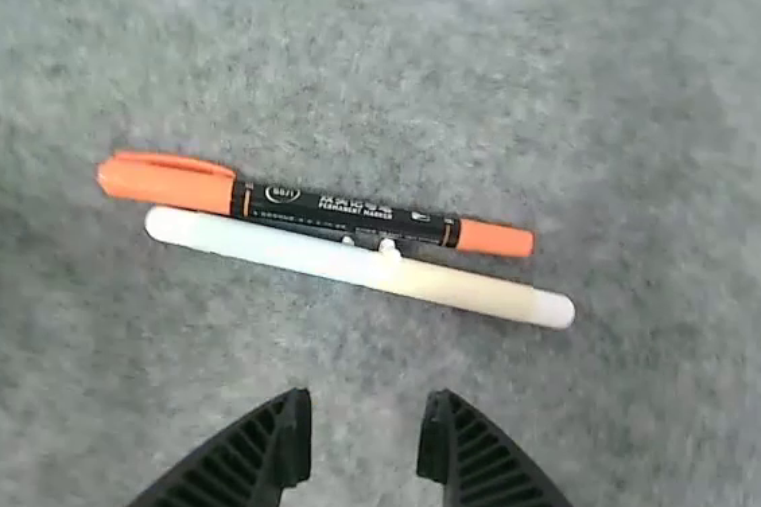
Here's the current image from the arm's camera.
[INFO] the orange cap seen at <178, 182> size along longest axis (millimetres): 42
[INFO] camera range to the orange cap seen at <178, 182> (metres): 0.194
